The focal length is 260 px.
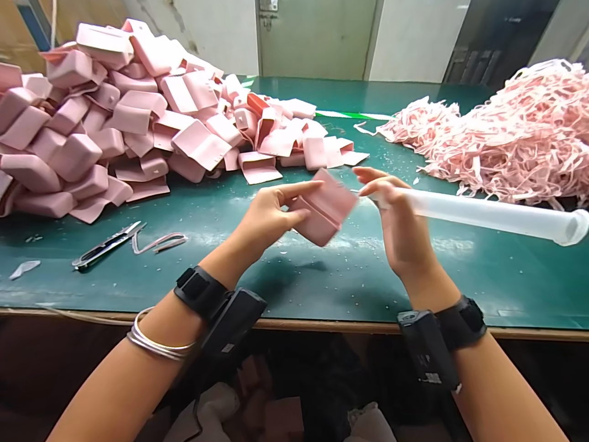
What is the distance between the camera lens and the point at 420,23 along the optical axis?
1.47 metres

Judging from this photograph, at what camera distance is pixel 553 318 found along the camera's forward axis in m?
0.30

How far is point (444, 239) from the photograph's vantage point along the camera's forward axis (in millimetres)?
410

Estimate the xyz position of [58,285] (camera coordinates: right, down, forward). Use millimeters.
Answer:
(-285, 78, 315)

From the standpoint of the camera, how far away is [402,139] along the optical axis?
659mm

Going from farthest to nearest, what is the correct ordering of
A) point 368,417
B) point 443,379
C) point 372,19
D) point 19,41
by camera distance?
1. point 372,19
2. point 19,41
3. point 368,417
4. point 443,379

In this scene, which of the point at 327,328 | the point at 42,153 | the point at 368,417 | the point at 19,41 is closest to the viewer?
the point at 327,328

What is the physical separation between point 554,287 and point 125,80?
741mm

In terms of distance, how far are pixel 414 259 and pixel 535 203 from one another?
14.71 inches

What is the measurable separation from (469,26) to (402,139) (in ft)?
5.79

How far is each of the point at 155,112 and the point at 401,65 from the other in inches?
65.11

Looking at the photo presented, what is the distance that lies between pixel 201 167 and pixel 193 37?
144.1 centimetres

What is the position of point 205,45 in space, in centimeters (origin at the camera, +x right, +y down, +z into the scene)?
(-52.3, -102.6, 152.6)

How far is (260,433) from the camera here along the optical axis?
0.56 metres

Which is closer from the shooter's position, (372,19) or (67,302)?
(67,302)

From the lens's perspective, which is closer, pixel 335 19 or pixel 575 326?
pixel 575 326

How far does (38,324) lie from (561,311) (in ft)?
4.10

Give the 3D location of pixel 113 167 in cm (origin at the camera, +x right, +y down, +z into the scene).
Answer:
(-32.2, -9.5, 46.4)

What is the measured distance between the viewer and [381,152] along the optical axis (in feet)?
2.08

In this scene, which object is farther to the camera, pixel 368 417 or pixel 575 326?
pixel 368 417

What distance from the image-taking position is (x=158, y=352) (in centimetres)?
24.4

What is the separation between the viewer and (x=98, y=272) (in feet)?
1.10

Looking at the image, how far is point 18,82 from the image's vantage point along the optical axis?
0.39 m
